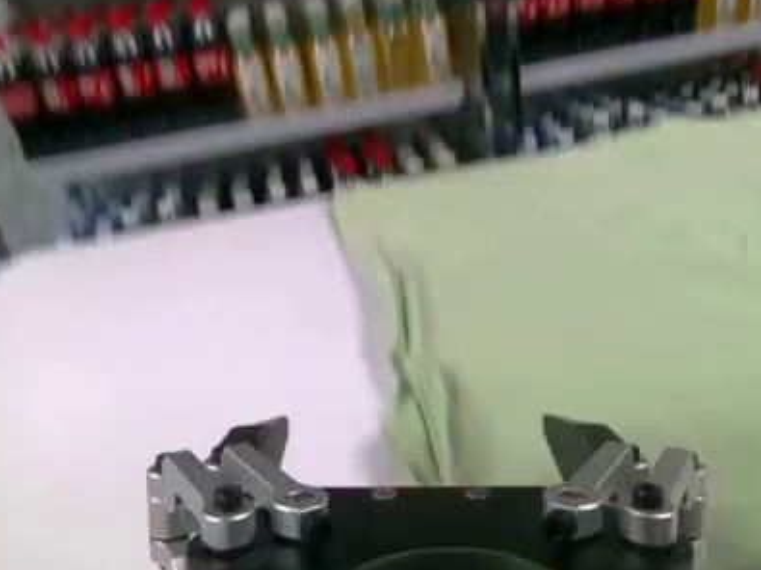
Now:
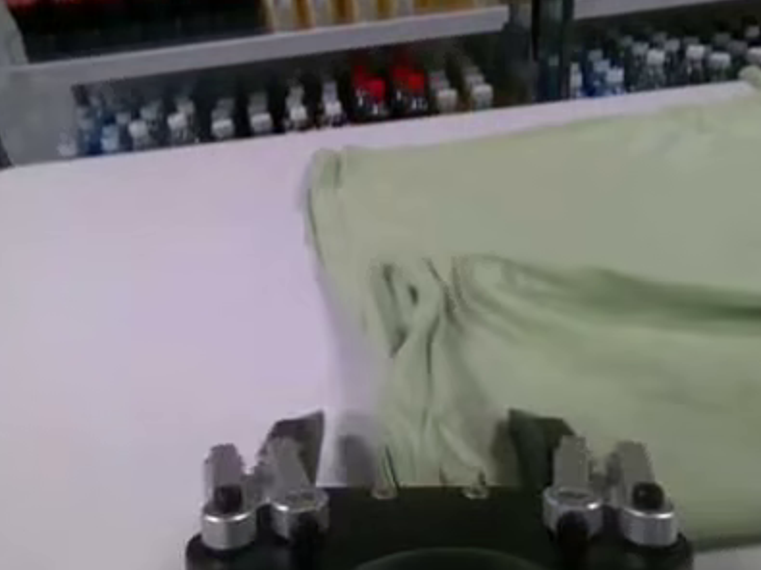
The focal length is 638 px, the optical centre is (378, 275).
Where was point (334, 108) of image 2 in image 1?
[310, 182]
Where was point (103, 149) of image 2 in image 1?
[97, 234]
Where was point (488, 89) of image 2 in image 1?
[451, 153]
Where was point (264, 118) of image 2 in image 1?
[246, 196]
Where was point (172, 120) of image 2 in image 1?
[160, 204]
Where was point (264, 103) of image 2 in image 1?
[246, 182]
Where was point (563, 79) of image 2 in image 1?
[519, 141]
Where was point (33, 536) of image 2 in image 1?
[90, 531]
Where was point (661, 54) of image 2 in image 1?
[606, 115]
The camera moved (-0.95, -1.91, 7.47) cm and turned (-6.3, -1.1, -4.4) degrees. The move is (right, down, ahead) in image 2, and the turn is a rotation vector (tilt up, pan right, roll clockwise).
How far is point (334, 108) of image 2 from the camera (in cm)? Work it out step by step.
In image 1: (310, 182)
Lens distortion: small
With the camera's turn undone = (310, 182) rotated by (6.3, 1.1, 4.4) degrees = (331, 105)
Parallax in x = 331 − 334 = -3 px, too small to triangulate
Estimated depth ≈ 123.3 cm
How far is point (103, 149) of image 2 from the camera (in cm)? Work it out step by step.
In image 1: (97, 234)
Lens distortion: small
With the camera's turn undone = (97, 234) rotated by (6.3, 1.1, 4.4) degrees = (114, 142)
Parallax in x = 114 − 103 = 11 px
Pixels from centre = 114 − 378 = -264 px
Depth = (focal length × move right − pixels from centre × move ahead) / parallax = (638 × (-0.95) − (-264) × 7.47) / 11 = (-606.1 − (-1972.08)) / 11 = 1365.98 / 11 = 124.2 cm
